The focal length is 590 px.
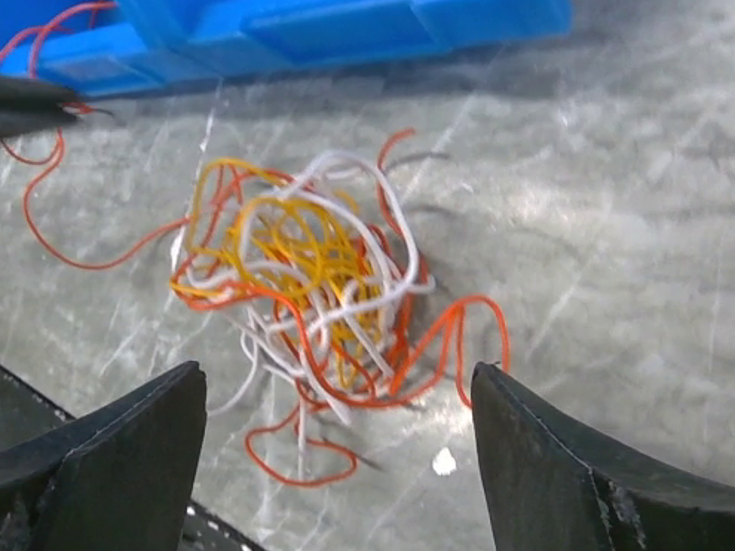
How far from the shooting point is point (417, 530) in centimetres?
21.8

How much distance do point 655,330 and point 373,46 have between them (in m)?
0.14

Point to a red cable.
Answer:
(28, 190)

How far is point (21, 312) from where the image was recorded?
1.247ft

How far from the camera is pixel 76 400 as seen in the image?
0.34 meters

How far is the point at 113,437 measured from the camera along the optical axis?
0.302 ft

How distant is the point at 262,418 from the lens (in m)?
0.26

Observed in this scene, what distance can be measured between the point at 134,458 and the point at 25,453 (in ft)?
0.06

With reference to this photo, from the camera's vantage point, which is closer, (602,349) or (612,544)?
(612,544)

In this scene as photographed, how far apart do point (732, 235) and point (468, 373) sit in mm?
96

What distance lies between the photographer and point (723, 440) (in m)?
0.17

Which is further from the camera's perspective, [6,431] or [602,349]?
[6,431]

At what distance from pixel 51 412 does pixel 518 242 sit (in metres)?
0.30

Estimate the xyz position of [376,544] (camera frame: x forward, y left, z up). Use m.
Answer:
(0.227, -0.004, -0.107)

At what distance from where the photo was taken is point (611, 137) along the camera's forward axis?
0.654ft

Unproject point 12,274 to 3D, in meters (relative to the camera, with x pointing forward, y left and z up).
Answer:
(0.390, 0.241, 0.001)

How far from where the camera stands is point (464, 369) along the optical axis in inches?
8.53
